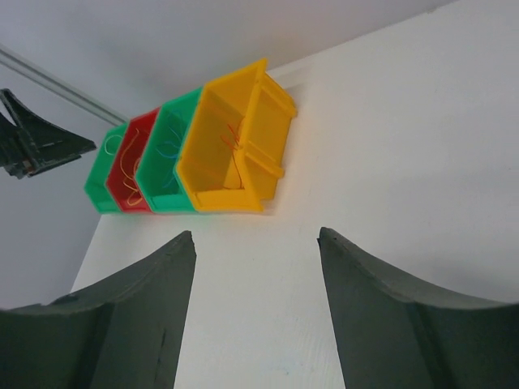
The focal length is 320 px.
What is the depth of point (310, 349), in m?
0.286
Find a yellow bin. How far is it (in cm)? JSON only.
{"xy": [229, 169], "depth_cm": 46.4}
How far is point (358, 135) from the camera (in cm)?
34.3
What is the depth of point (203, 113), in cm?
43.9
